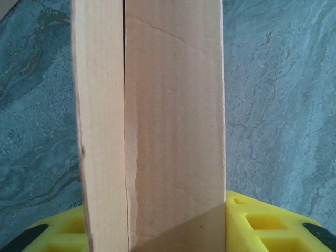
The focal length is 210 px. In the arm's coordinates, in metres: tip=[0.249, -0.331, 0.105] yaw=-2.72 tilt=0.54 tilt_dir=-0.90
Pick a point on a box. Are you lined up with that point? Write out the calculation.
Box: at (158, 121)
Where the gripper would land: (173, 204)
Error right in the picture: about -0.002 m
Error up in the picture: about 0.036 m
Picture right, in the arm's axes = (cos(yaw), sin(yaw)) = (cos(-2.72), sin(-2.72)) = (-0.912, -0.409)
Picture up, in the arm's axes = (-sin(yaw), cos(yaw)) = (0.409, -0.912)
Move = error right * picture right + error up * picture up = -0.002 * (-0.912, -0.409) + 0.036 * (0.409, -0.912) = (0.017, -0.032) m
Target = tip + move = (0.249, -0.331) + (0.017, -0.032) = (0.266, -0.363) m
Length of the move = sqrt(0.017^2 + (-0.032)^2) = 0.036 m
Lined up (within 0.02 m)? 0.036 >= 0.02, so no
